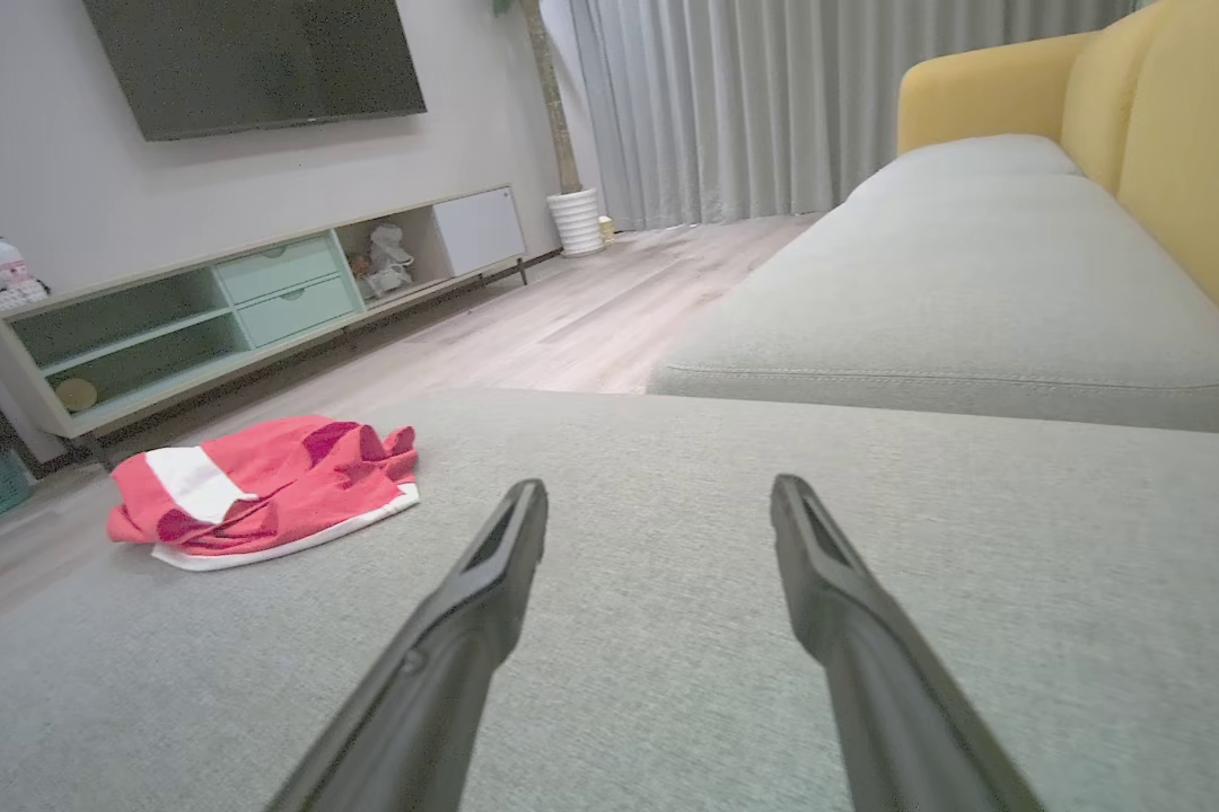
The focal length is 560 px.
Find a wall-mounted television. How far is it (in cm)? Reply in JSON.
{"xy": [256, 56], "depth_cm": 194.0}
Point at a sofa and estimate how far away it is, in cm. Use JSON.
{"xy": [979, 326], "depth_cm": 49.8}
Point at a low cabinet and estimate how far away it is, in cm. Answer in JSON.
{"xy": [209, 306], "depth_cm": 179.4}
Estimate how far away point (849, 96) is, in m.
3.073
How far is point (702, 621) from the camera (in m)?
0.214
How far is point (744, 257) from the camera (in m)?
2.594
